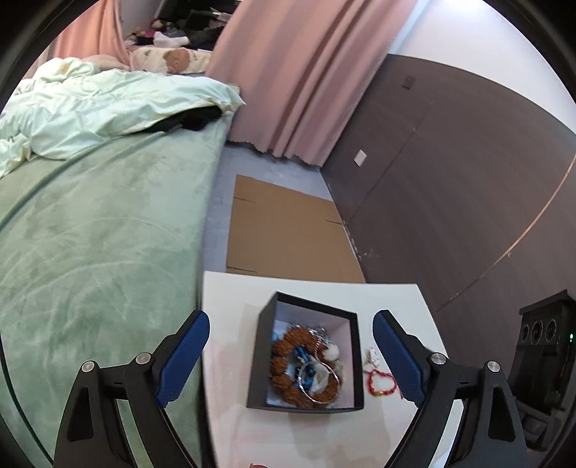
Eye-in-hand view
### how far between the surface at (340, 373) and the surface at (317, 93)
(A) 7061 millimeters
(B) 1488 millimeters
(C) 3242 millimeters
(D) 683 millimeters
B

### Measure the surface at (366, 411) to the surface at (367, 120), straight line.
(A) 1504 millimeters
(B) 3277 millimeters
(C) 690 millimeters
A

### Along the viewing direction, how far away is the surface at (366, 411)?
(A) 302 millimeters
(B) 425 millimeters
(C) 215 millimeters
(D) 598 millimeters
C

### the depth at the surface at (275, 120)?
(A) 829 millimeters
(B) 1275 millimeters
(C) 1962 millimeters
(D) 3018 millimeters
B

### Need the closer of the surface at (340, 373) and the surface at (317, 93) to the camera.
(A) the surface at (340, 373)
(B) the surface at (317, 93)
A

